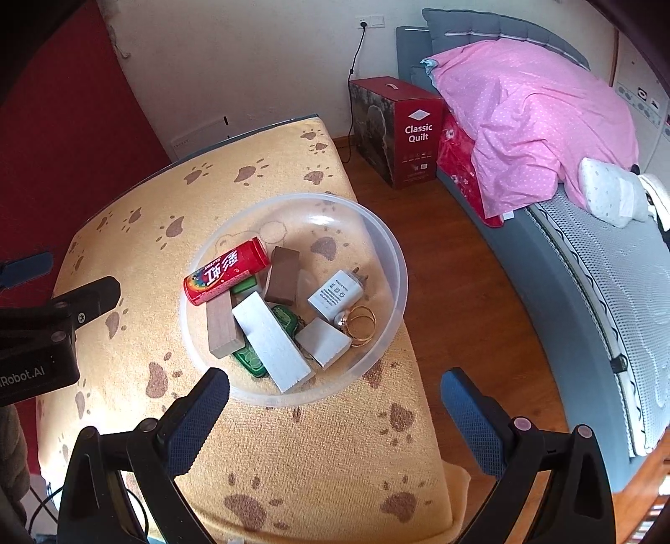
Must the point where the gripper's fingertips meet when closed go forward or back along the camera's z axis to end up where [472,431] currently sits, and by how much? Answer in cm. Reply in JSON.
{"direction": "back", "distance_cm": 5.4}

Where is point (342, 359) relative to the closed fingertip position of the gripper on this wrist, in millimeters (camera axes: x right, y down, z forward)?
(4, 19, 88)

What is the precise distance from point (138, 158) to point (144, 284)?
1.193 metres

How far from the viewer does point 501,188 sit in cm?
79.2

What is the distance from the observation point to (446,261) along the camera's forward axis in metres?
1.048

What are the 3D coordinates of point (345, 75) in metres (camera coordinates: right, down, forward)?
(0.054, -1.301, 1.121)

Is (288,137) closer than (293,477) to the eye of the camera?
No

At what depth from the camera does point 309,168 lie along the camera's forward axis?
0.354 m

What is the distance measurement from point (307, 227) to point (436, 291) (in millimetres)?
825

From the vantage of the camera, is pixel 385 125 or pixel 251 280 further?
pixel 385 125

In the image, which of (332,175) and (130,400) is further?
(332,175)

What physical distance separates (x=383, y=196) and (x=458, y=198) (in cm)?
40.2

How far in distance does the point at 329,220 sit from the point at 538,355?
1.015m

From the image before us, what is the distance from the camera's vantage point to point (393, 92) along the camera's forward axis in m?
0.922

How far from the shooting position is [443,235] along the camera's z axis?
1.113 meters

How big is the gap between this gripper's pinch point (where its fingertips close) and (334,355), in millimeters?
56

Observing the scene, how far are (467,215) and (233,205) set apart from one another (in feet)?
3.878

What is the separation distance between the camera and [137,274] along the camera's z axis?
308mm

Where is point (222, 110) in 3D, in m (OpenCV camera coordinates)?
(-0.682, -1.104, 1.141)

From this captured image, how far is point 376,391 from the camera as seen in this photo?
0.681ft

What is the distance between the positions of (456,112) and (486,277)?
2.568 ft

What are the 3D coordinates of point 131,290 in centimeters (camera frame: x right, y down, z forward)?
(-30.7, -0.7, 29.7)

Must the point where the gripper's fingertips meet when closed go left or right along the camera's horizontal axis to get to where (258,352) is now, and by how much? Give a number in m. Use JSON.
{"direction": "left", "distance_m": 0.064}

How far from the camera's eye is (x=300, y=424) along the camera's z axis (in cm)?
20.2

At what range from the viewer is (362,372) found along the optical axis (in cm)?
18.6

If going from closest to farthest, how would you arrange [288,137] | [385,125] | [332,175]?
1. [332,175]
2. [288,137]
3. [385,125]

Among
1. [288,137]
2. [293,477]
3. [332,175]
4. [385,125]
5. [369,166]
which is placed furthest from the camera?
[369,166]
